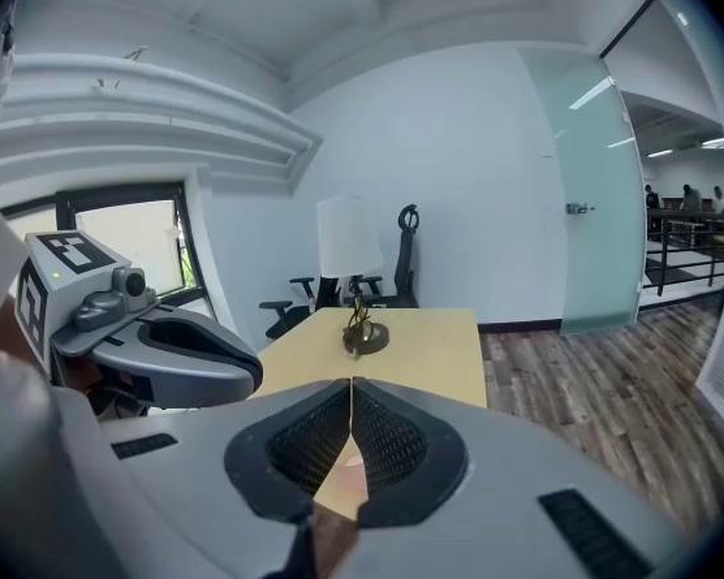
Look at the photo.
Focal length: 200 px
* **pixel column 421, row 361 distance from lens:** 16.6 inches
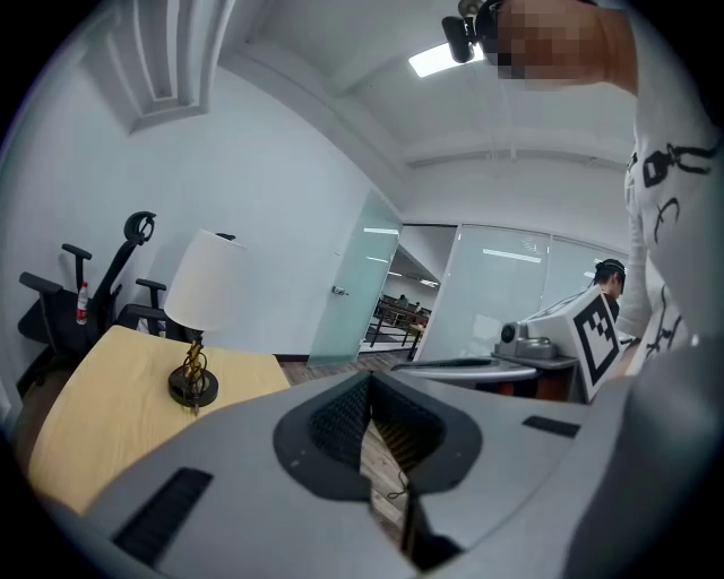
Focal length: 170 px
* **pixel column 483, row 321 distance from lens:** 60.5 inches
